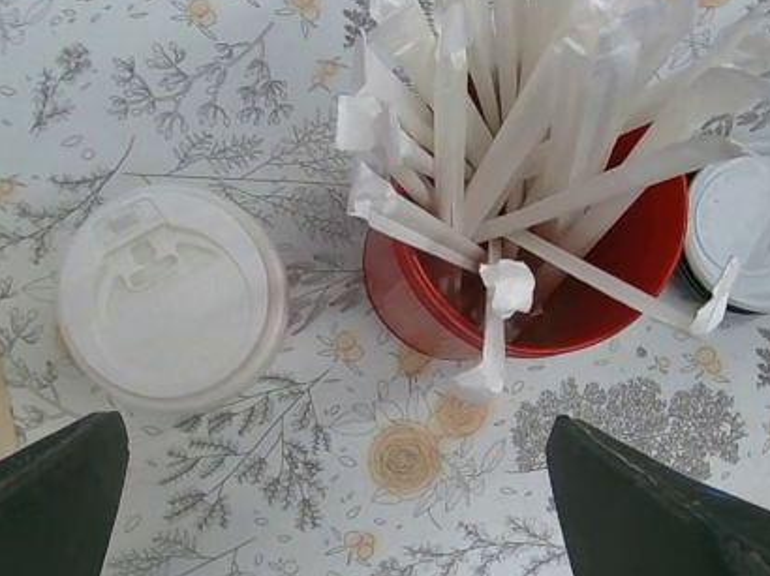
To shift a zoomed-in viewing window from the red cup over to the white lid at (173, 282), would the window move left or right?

left

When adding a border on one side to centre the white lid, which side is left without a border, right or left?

right

